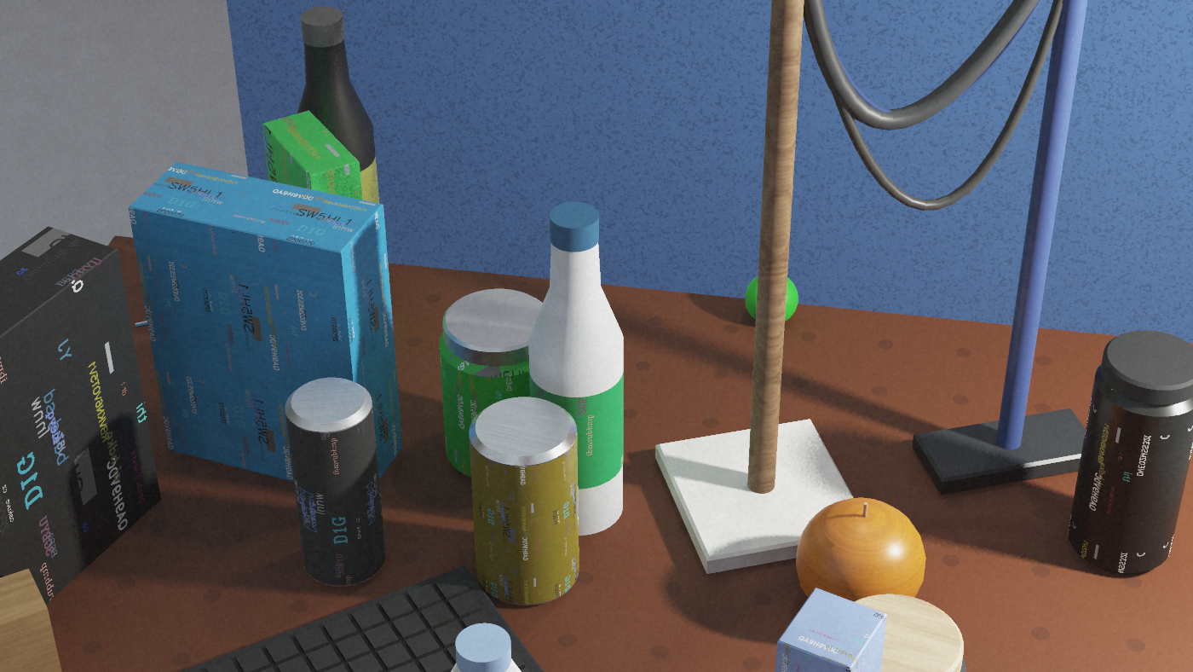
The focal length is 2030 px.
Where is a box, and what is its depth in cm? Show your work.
Location: (261, 309)
Endpoints: (253, 177), (277, 476)
Apparent size = sqrt((277 - 253)**2 + (476 - 177)**2) = 300 px
True size ~ 21.0 cm
Depth = focal length * true size / apparent size = 2030 * 21.0 / 300 = 142.1 cm
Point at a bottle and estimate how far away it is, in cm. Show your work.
Location: (582, 362)
Endpoints: (529, 368), (623, 368)
Apparent size = 623 - 529 = 94 px
True size ~ 5.9 cm
Depth = focal length * true size / apparent size = 2030 * 5.9 / 94 = 127.4 cm
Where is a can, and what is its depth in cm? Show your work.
Location: (525, 500)
Endpoints: (520, 397), (532, 604)
Apparent size = sqrt((532 - 520)**2 + (604 - 397)**2) = 207 px
True size ~ 13.3 cm
Depth = focal length * true size / apparent size = 2030 * 13.3 / 207 = 130.4 cm
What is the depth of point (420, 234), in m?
1.980
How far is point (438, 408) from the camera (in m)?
1.446
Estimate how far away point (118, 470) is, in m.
1.313
